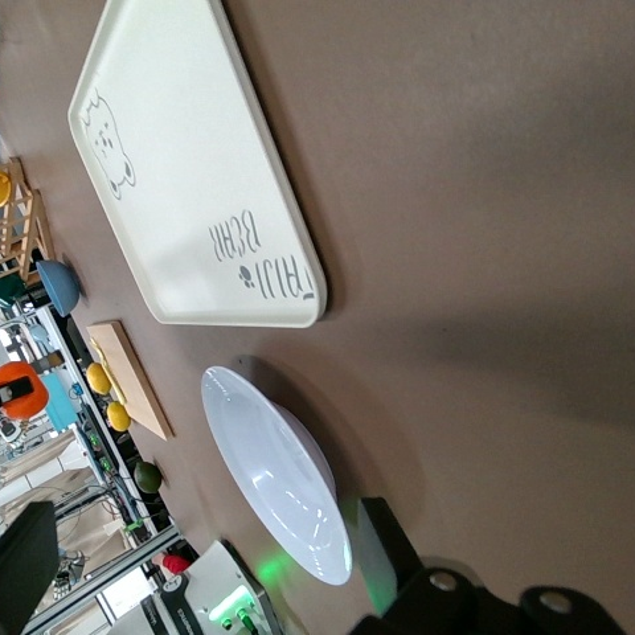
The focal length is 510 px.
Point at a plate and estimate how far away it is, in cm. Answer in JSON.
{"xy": [281, 490], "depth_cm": 51.7}
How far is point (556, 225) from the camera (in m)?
0.181
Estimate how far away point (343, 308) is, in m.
0.315
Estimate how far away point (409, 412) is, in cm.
30.3
